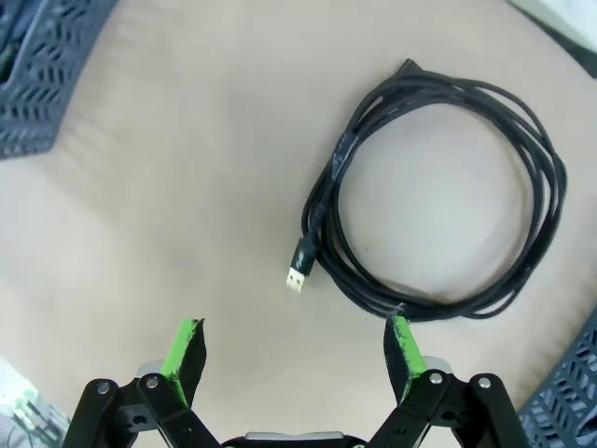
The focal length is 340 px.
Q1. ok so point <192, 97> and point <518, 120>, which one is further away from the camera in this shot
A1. Point <192, 97>.

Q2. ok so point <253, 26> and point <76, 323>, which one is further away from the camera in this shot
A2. Point <76, 323>.

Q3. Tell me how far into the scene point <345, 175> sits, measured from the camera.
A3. 0.217 m.

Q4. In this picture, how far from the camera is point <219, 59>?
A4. 0.210 m.

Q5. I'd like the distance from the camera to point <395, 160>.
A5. 0.211 m.

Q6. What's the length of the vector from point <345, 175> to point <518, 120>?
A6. 0.119 m.

